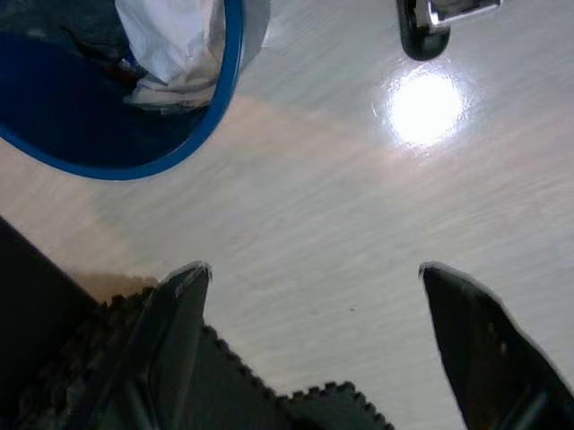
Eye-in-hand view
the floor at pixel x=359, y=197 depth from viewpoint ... 0.59 meters
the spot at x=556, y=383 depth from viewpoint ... 0.06 meters
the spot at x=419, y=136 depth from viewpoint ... 0.54 meters
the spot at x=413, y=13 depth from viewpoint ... 0.46 meters
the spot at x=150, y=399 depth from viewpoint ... 0.07 meters
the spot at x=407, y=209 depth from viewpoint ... 0.58 meters
